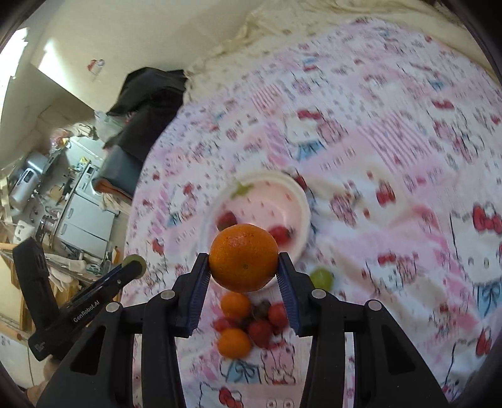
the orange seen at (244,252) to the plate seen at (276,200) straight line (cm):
22.0
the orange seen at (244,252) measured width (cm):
4.1
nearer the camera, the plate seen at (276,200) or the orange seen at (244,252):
orange
